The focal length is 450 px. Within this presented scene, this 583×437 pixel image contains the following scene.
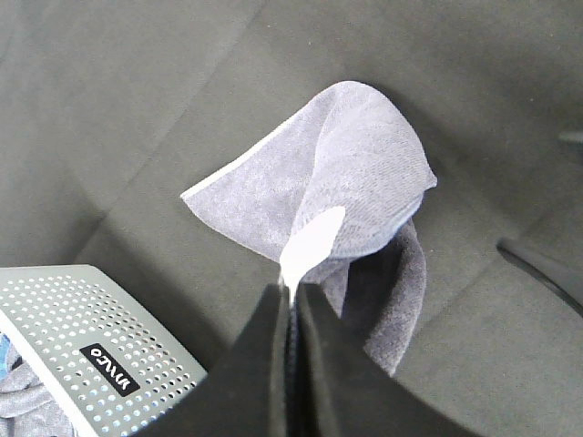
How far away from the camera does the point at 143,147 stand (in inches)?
20.12

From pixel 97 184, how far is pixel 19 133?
0.16 m

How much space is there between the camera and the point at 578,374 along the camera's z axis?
32.1cm

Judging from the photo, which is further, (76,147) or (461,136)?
(76,147)

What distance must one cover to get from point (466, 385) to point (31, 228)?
53.7 centimetres

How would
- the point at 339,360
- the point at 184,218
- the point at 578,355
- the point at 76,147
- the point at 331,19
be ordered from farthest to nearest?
the point at 76,147 > the point at 184,218 > the point at 331,19 > the point at 578,355 > the point at 339,360

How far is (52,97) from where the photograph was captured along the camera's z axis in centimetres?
58.0

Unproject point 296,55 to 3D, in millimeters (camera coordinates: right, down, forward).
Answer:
(7, -137, 432)

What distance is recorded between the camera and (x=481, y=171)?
13.97 inches

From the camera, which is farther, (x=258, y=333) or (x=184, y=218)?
(x=184, y=218)

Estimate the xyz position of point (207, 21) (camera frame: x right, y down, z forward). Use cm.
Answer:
(-8.8, -18.9, 48.1)

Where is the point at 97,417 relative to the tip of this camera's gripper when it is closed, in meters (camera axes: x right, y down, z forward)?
(-0.136, 0.124, 0.202)

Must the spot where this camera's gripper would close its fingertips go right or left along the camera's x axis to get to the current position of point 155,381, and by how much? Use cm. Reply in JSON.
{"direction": "left", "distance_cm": 11.3}

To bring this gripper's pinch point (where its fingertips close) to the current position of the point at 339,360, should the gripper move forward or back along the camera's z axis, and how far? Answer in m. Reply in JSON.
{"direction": "back", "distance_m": 0.041}

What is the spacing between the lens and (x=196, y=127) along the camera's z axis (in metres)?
0.48

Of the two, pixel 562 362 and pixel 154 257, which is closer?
pixel 562 362

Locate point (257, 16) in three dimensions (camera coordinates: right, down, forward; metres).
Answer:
(-0.032, -0.183, 0.454)

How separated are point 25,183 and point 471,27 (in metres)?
0.56

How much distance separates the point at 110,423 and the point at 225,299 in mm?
157

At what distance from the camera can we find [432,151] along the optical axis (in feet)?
1.22

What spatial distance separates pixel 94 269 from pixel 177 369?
0.17m

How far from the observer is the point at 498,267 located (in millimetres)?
346

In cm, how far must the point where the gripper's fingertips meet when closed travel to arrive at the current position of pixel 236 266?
33.6

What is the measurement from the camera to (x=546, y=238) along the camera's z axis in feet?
1.09

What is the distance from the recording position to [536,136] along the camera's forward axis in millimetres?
340

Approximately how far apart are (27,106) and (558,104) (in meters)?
0.61

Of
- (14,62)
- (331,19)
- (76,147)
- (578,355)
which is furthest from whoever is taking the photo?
(14,62)
